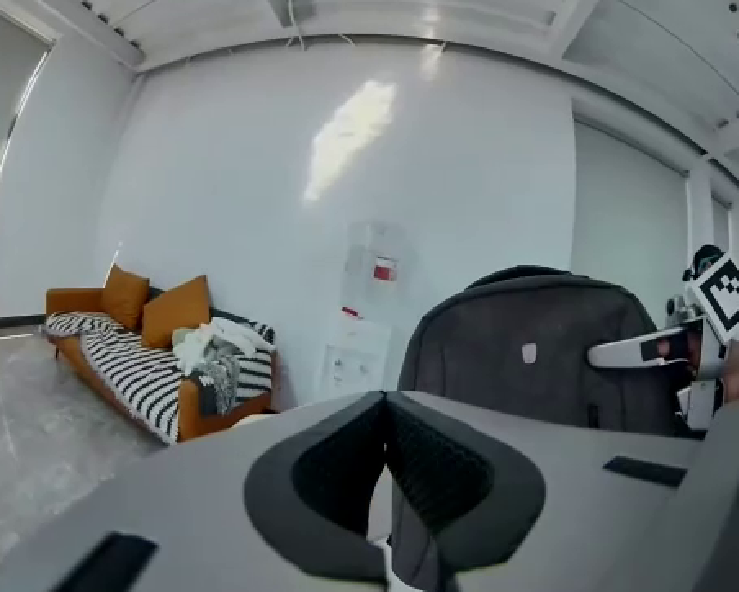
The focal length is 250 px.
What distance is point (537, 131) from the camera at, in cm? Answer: 115 centimetres
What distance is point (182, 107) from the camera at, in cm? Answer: 145 centimetres
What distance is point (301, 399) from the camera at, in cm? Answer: 142 centimetres
